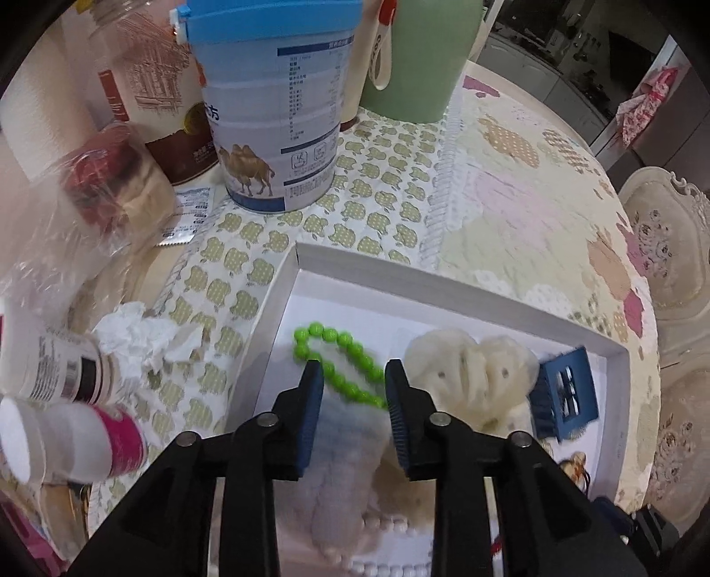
[request] Is the point at (x=475, y=82) nearer the camera than the point at (x=268, y=217), or is it the reverse?
[reply] Looks like the point at (x=268, y=217).
[request] Measure the point at (x=355, y=367) to the point at (x=168, y=146), straight line. Give it in cm. A rough figure will do.
[reply] Looks like 23 cm.
[request] Determine whether the point at (x=476, y=317) is located at a distance greater than 9 cm from the camera. Reply YES or NO.
[reply] YES
